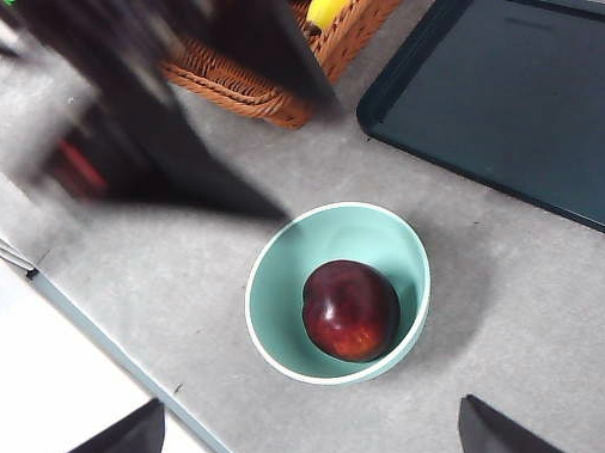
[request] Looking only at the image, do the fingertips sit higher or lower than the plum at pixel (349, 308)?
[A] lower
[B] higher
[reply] A
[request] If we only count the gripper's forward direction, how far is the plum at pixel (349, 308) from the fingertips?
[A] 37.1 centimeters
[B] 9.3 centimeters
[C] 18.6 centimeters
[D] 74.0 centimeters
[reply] C
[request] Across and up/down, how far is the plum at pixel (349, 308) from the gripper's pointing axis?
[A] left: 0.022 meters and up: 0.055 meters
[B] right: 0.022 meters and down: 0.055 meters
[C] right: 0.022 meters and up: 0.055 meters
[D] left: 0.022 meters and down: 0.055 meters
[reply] B
